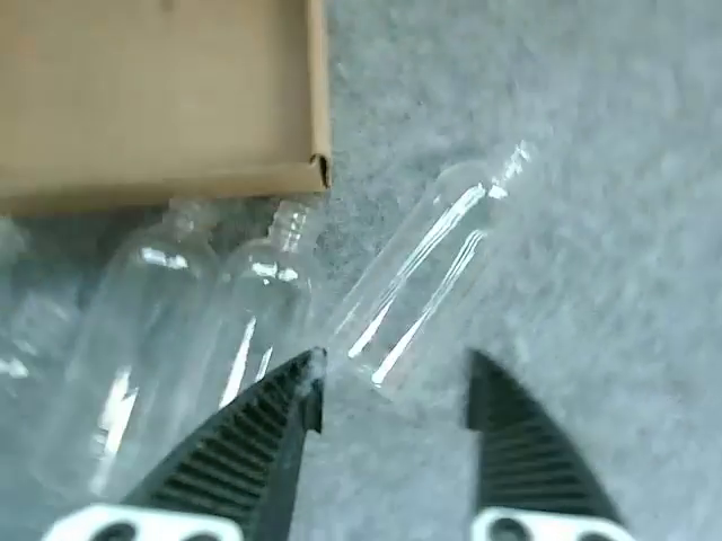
Q1. Judging by the image, how wide do you think the bottle at [119, 410] is, in cm? Reply in plain English.
A1. Maybe 4.9 centimetres.

Q2. How far from the camera would you say the bottle at [119, 410] is, in cm? Reply in plain English.
A2. It's roughly 20.5 centimetres from the lens.

Q3. Estimate the actual length of the bottle at [119, 410]. Use cm. Reply in plain English.
A3. Around 12.6 centimetres, longest side.

